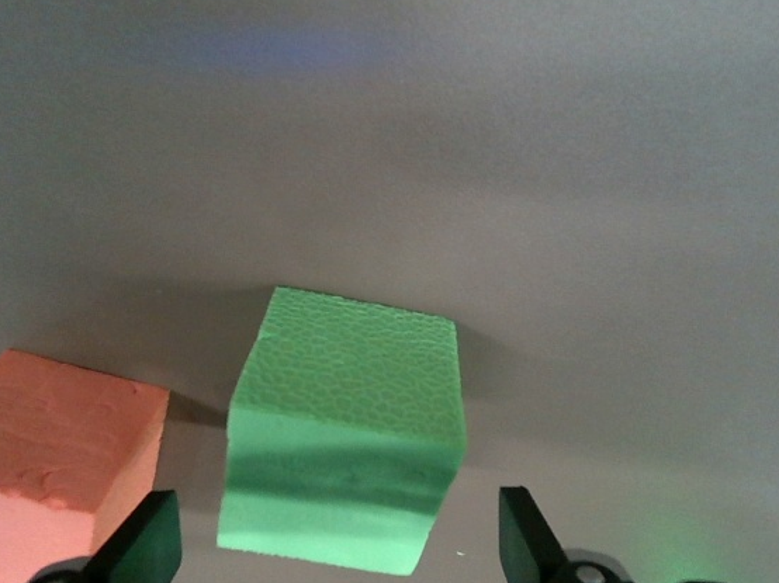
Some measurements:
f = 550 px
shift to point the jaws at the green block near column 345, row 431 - 0.3 cm right and 3.3 cm up
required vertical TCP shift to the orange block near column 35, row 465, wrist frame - 0.8 cm up
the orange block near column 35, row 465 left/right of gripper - left
